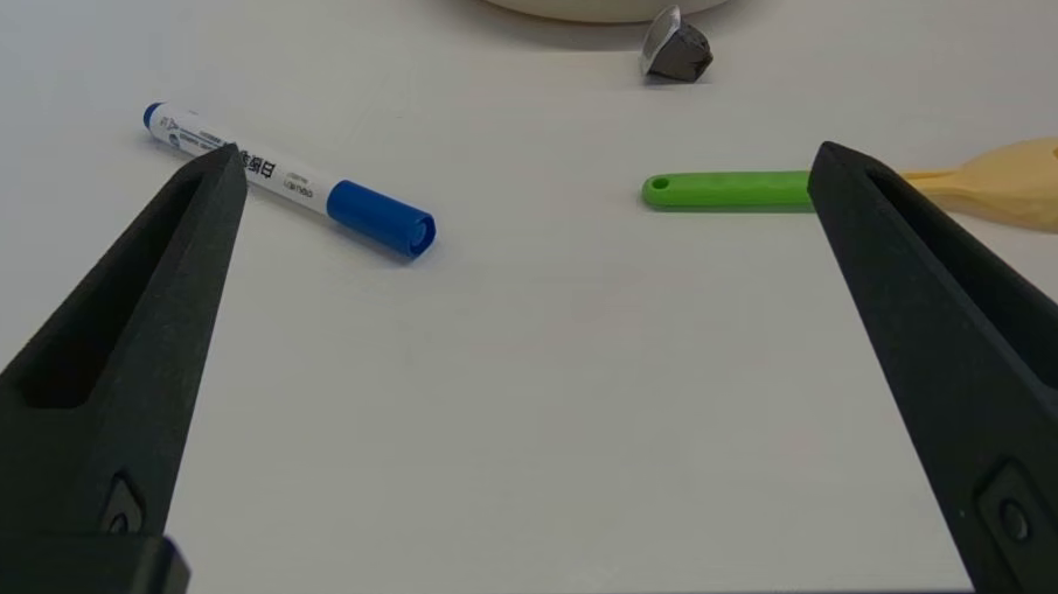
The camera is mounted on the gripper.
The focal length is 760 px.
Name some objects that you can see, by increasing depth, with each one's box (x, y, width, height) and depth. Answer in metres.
blue whiteboard marker: [144, 103, 292, 155]; 0.262 m
small dark metallic object: [640, 6, 74, 77]; 0.342 m

